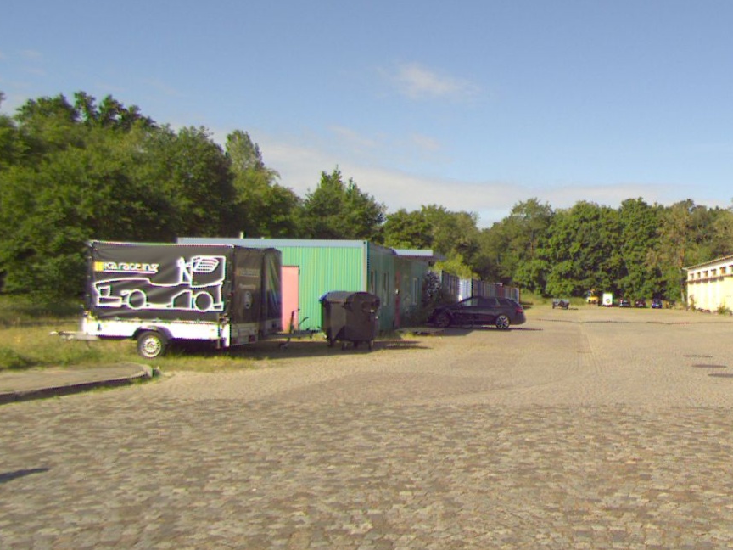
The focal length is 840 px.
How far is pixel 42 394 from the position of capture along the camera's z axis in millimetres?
12003

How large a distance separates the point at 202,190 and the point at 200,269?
50316mm

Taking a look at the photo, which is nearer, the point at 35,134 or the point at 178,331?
the point at 178,331

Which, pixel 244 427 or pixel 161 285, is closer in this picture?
pixel 244 427

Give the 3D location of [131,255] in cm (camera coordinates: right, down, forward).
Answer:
(-471, -38, 1887)

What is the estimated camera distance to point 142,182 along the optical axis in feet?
171

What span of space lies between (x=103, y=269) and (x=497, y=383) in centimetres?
998

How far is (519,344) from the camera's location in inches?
846

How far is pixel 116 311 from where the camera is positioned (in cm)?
1896

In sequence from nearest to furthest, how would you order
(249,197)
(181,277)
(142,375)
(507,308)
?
(142,375) → (181,277) → (507,308) → (249,197)

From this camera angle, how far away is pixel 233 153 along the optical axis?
265ft

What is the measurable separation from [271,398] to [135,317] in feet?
26.3

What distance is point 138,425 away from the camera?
29.7 feet

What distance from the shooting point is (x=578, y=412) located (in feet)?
30.8

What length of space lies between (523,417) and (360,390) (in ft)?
11.1

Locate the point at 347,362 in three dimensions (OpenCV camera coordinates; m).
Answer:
(-0.30, 1.57, 15.90)

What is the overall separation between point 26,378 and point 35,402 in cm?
220

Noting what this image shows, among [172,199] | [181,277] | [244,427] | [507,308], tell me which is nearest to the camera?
[244,427]

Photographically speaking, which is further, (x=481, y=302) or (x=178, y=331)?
(x=481, y=302)

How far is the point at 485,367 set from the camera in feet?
49.3

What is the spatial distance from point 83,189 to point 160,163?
51.0ft

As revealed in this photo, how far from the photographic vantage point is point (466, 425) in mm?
8644

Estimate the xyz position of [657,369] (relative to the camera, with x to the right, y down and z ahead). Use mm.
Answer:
(5315, 1677, 14695)
